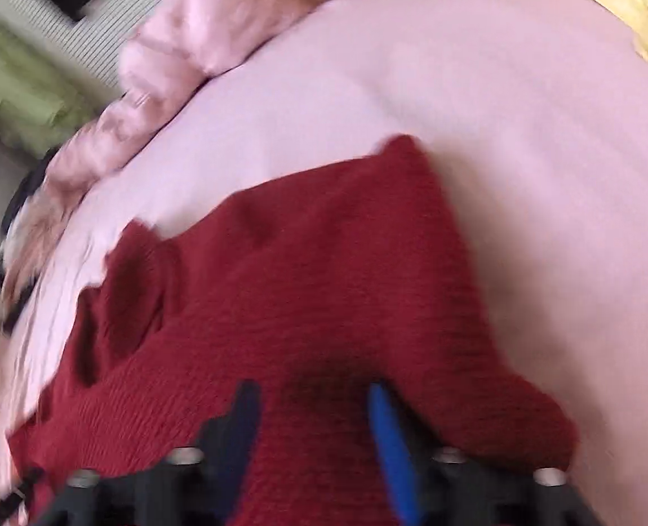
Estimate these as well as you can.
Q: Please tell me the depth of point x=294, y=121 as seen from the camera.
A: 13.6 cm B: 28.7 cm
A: B
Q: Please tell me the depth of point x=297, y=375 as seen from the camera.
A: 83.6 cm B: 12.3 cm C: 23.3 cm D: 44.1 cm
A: B
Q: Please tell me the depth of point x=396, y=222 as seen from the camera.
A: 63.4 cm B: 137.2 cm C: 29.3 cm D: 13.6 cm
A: D
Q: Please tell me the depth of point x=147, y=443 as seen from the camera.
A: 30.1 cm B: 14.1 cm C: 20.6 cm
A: B
